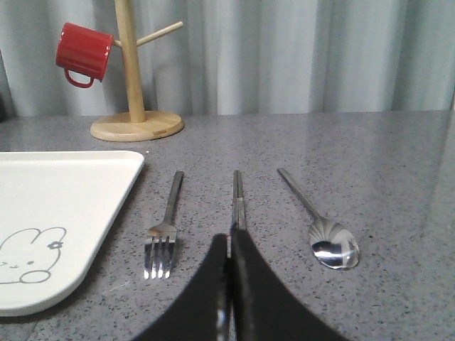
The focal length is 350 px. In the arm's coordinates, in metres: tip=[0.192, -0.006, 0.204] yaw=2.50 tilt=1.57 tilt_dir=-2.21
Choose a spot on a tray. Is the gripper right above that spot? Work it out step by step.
Tray: at (62, 198)
Spot straight below the gripper: below the image
Error right in the image ≈ -0.175 m
Error up in the image ≈ 0.224 m
Image right, in the arm's axes = (cos(yaw), sin(yaw)) = (cos(2.50), sin(2.50)) = (-0.801, 0.598)
Image up, in the arm's axes = (-sin(yaw), cos(yaw)) = (-0.598, -0.801)
Move = error right * image right + error up * image up = -0.175 * (-0.801, 0.598) + 0.224 * (-0.598, -0.801) = (0.006, -0.284) m
Goal = tip + move = (0.192, -0.006) + (0.006, -0.284) = (0.198, -0.290) m
Length of the move = sqrt(0.006^2 + (-0.284)^2) = 0.284 m
Lined up (within 0.02 m)? 0.284 >= 0.02, so no
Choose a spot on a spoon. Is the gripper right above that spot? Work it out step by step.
Spoon: at (334, 244)
Spot straight below the gripper: below the image
Error right in the image ≈ 0.075 m
Error up in the image ≈ 0.131 m
Image right, in the arm's axes = (cos(yaw), sin(yaw)) = (cos(2.50), sin(2.50)) = (-0.801, 0.598)
Image up, in the arm's axes = (-sin(yaw), cos(yaw)) = (-0.598, -0.801)
Move = error right * image right + error up * image up = 0.075 * (-0.801, 0.598) + 0.131 * (-0.598, -0.801) = (-0.138, -0.060) m
Goal = tip + move = (0.192, -0.006) + (-0.138, -0.060) = (0.054, -0.066) m
Length of the move = sqrt((-0.138)^2 + (-0.060)^2) = 0.150 m
Lined up (within 0.02 m)? 0.150 >= 0.02, so no
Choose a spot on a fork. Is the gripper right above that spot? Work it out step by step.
Fork: at (158, 246)
Spot straight below the gripper: below the image
Error right in the image ≈ -0.057 m
Error up in the image ≈ 0.125 m
Image right, in the arm's axes = (cos(yaw), sin(yaw)) = (cos(2.50), sin(2.50)) = (-0.801, 0.598)
Image up, in the arm's axes = (-sin(yaw), cos(yaw)) = (-0.598, -0.801)
Move = error right * image right + error up * image up = -0.057 * (-0.801, 0.598) + 0.125 * (-0.598, -0.801) = (-0.029, -0.134) m
Goal = tip + move = (0.192, -0.006) + (-0.029, -0.134) = (0.163, -0.140) m
Length of the move = sqrt((-0.029)^2 + (-0.134)^2) = 0.137 m
Lined up (within 0.02 m)? 0.137 >= 0.02, so no
